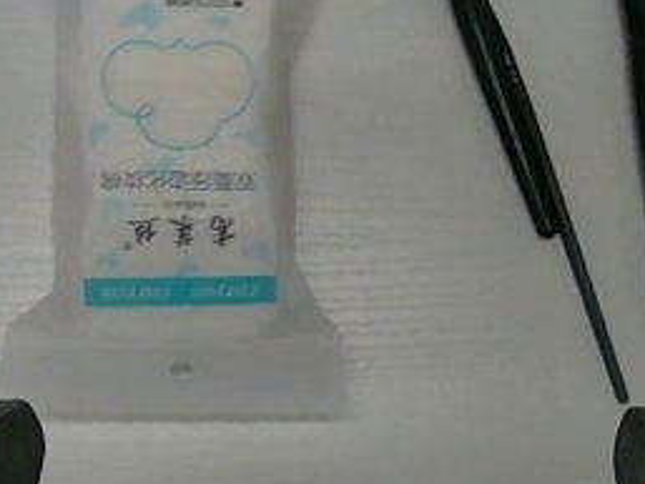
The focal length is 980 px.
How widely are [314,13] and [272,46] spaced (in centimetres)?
4.9

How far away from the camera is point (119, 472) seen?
339 mm

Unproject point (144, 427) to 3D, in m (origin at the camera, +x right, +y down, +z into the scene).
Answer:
(-0.062, 0.065, 0.342)

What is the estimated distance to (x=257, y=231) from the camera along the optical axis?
317 mm

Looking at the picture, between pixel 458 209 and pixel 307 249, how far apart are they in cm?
5.8

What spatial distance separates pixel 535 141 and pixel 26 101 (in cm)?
18.5

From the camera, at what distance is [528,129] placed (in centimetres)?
36.4

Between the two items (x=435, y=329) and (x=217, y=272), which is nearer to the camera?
(x=217, y=272)

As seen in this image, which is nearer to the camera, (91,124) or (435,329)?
(91,124)

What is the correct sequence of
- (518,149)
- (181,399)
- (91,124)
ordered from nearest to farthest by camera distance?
1. (91,124)
2. (181,399)
3. (518,149)

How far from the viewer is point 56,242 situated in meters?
0.35

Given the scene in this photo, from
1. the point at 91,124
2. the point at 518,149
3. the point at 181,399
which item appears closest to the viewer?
the point at 91,124

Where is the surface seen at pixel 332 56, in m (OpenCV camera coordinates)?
(0.004, -0.068, 0.368)

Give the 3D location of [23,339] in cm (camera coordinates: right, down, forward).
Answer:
(-9.8, 3.2, 32.4)

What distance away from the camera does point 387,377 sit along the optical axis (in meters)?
0.35

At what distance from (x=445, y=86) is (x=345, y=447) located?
0.14m

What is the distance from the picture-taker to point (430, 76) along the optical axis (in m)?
0.37

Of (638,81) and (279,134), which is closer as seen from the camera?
(279,134)

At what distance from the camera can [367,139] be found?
14.33 inches

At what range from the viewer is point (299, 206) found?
1.176ft

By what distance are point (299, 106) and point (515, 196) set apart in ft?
0.28

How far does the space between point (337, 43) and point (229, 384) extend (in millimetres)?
131

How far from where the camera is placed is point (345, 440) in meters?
0.35
